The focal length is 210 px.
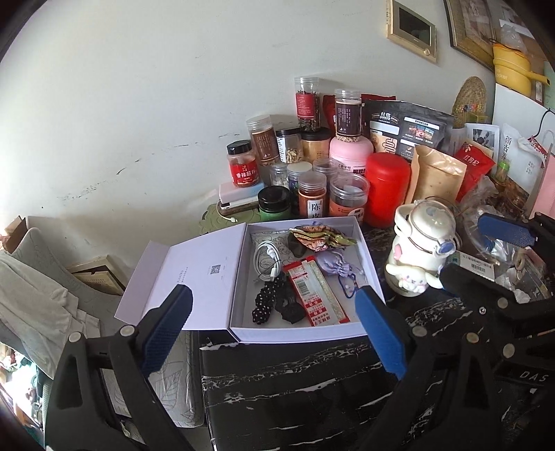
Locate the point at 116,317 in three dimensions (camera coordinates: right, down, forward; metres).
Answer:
(-0.321, 0.192, 0.314)

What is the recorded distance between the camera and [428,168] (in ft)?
1.143

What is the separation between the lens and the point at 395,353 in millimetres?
61

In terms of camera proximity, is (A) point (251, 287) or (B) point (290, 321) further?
(A) point (251, 287)

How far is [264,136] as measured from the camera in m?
0.471

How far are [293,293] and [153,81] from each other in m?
0.564

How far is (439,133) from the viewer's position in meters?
0.325

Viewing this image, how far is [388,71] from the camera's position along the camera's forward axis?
1.448 feet

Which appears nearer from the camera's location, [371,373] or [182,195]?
[371,373]

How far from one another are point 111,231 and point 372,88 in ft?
3.097

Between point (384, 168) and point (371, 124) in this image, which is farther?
point (371, 124)

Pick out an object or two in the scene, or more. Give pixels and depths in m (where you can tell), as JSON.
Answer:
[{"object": "white box", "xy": [364, 250], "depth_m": 0.360}, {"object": "lilac pouch", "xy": [333, 265], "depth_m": 0.362}, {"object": "white cable", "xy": [266, 258]}, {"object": "red packet", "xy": [314, 295], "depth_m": 0.336}, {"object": "patterned pouch", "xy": [317, 236], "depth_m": 0.349}, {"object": "dark marbled table", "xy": [295, 375], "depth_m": 0.253}]

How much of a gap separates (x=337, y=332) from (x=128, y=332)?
10.97 inches

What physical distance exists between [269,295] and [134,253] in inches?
23.32

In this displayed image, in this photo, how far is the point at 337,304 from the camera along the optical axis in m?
0.322

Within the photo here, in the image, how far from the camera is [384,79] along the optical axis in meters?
0.457

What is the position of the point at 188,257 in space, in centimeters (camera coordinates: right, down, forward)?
(-18.2, 7.3, 42.4)

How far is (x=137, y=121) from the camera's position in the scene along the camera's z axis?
415 millimetres
